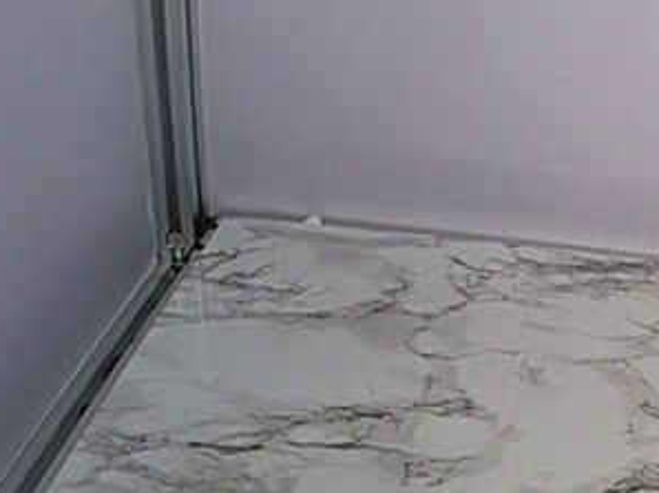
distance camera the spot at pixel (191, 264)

43.9 centimetres

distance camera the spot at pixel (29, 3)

33.3 centimetres

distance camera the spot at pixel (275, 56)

47.8 centimetres

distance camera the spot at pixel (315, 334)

37.3 centimetres

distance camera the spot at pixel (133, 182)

47.6 centimetres

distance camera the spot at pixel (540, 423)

31.5 centimetres

